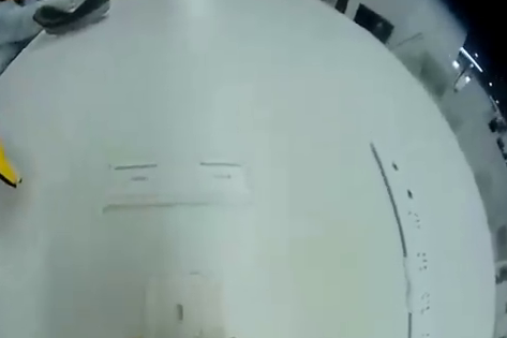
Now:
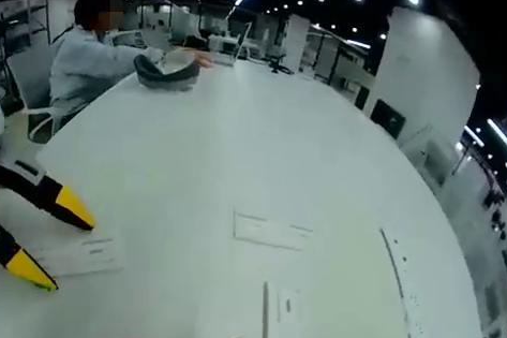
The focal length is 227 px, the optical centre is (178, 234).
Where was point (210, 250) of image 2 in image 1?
[79, 233]
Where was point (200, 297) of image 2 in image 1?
[69, 302]
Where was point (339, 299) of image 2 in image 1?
[292, 280]
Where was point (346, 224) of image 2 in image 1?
[315, 146]
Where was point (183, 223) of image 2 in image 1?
[52, 202]
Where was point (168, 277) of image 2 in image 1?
[37, 279]
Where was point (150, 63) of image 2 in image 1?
[57, 9]
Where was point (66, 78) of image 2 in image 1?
out of view
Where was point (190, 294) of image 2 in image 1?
[58, 299]
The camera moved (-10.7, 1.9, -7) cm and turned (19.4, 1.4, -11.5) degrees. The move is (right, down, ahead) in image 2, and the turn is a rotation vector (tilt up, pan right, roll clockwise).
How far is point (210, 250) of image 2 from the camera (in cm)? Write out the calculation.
In image 1: (79, 233)
Lens distortion: too large to triangulate
Depth ≈ 21.2 cm
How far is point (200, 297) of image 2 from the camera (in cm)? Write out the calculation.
In image 1: (69, 302)
Lens distortion: too large to triangulate
Depth ≈ 18.4 cm
